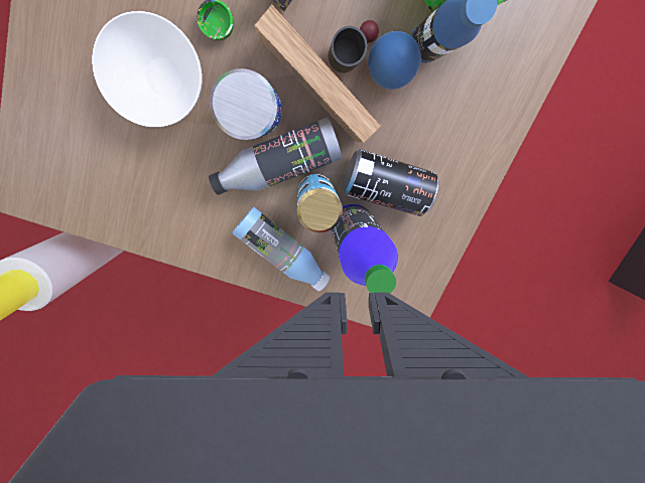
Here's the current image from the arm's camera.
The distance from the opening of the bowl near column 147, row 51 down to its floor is 5.3 cm.
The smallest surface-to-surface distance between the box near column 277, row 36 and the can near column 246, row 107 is 3.2 cm.
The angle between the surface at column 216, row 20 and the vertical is 90°.
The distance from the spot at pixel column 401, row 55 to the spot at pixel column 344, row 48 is 8.8 cm.
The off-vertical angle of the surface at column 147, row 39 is 45°.
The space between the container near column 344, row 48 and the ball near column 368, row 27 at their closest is 0.7 cm.
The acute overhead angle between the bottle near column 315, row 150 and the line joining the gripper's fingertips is 20°.
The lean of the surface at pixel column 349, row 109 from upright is 90°.
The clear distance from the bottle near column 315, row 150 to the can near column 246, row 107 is 0.7 cm.
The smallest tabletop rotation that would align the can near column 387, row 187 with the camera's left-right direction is 17°.
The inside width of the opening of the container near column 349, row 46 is 3.8 cm.
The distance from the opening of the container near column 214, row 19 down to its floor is 1.4 cm.
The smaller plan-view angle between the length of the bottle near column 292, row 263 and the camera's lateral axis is 42°.
